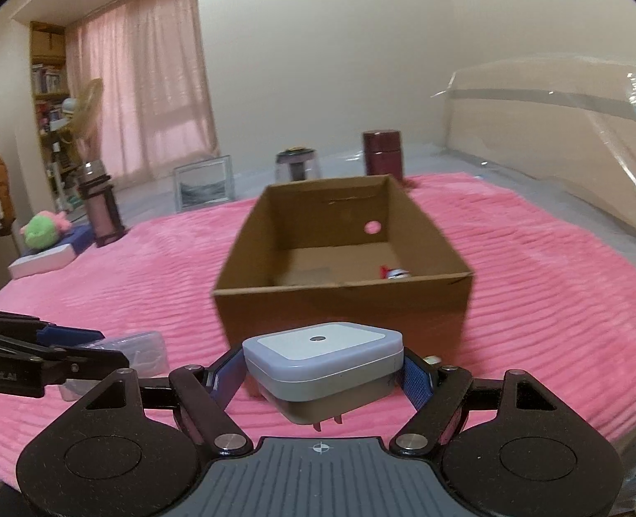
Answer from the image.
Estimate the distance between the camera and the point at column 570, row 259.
roughly 43.0 cm

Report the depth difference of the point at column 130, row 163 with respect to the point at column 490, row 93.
roughly 100.1 cm

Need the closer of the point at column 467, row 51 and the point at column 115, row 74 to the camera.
the point at column 467, row 51

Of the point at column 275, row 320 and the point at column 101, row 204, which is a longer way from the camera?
the point at column 101, row 204

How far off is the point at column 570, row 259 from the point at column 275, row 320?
roughly 53.4 cm

